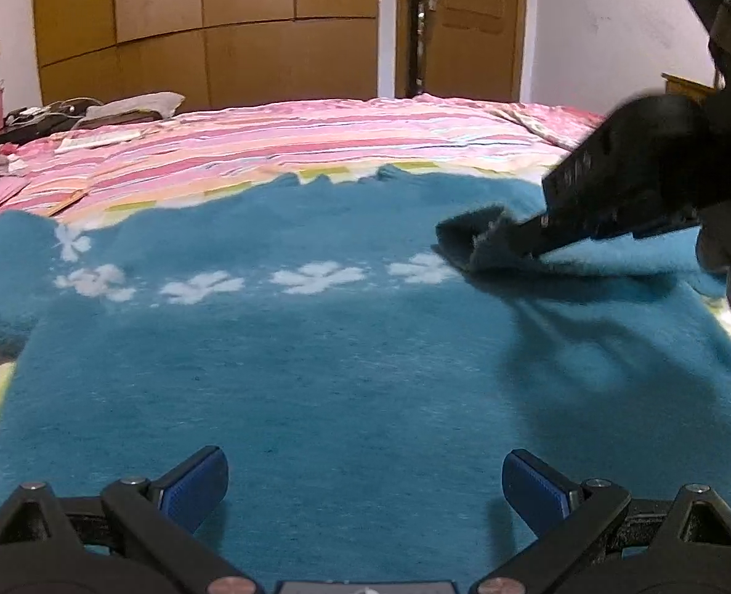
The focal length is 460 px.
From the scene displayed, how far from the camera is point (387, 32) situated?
8.126 feet

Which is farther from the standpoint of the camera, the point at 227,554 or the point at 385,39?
the point at 385,39

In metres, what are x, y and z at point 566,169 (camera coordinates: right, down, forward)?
(0.085, -0.056, 0.177)

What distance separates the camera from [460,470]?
167 millimetres

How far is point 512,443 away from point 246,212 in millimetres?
289

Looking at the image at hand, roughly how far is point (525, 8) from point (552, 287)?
321.2 centimetres

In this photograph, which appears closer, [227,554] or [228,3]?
[227,554]

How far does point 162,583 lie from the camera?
0.053m

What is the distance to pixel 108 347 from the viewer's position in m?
0.215

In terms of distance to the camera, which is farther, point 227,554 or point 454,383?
point 454,383

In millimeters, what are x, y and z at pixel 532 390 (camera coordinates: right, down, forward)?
(79, 43, 205)

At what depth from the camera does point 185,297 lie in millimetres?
270

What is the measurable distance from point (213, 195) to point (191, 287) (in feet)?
0.812

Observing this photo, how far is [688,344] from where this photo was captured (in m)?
0.232

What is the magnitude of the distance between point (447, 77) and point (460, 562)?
9.665 feet

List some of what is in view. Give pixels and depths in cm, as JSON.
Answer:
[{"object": "teal sweater", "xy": [337, 374], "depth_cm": 21.3}, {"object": "wooden wardrobe", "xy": [208, 5], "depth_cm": 173.4}, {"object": "bed", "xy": [300, 128], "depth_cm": 80.8}]

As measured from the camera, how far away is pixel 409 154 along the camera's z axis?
636 millimetres

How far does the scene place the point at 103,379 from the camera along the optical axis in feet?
0.640
